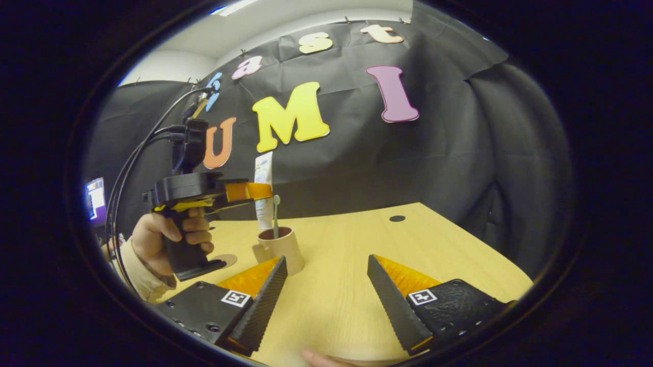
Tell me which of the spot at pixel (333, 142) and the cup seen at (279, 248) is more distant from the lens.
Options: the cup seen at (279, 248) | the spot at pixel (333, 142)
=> the spot at pixel (333, 142)
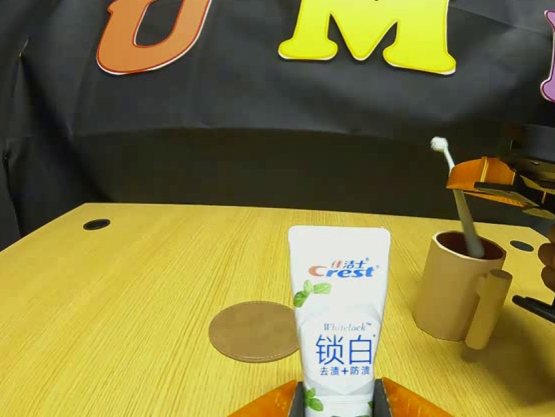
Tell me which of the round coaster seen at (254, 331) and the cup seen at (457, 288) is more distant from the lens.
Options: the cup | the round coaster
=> the round coaster
